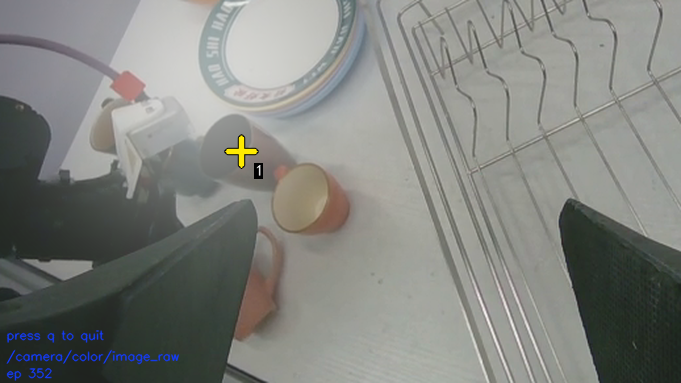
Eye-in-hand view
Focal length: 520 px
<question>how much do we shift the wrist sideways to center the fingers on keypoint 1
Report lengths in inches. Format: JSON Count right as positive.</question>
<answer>{"right_in": -6.5}</answer>
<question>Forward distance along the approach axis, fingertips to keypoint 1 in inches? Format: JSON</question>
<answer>{"result_in": 9.1}</answer>
